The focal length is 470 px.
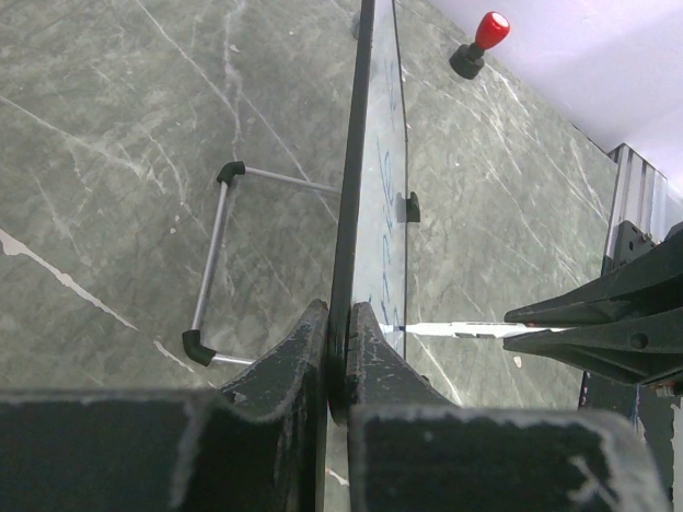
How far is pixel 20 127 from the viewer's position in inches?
12.67

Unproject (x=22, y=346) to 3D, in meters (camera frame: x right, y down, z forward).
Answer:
(-0.174, 0.049, 0.264)

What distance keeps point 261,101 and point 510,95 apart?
1.226 ft

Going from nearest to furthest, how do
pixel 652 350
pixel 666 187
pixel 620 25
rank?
pixel 652 350, pixel 620 25, pixel 666 187

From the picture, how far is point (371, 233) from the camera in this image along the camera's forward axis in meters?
0.180

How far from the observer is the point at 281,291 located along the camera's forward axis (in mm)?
347

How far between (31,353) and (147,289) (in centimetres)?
7.0

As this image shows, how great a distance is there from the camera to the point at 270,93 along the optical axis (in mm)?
436

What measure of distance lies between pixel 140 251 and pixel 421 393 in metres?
0.279

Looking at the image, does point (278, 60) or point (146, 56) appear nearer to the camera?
point (146, 56)

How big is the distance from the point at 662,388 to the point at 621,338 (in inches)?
2.43

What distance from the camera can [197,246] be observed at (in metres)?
0.336

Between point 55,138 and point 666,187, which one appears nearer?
point 55,138

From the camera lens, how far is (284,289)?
0.349m

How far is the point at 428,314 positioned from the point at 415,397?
1.059 feet

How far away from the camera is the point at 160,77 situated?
0.391 metres

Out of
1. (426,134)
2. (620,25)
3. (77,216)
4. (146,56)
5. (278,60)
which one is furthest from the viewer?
(620,25)

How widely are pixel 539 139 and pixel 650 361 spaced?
43.4cm

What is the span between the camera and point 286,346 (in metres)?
0.106

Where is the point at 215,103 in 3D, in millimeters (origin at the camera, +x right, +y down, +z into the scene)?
(-106, -129, 402)

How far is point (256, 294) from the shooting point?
0.337 metres

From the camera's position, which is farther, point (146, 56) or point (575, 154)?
point (575, 154)

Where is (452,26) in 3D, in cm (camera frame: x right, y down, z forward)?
(15.6, -32.0, 65.1)
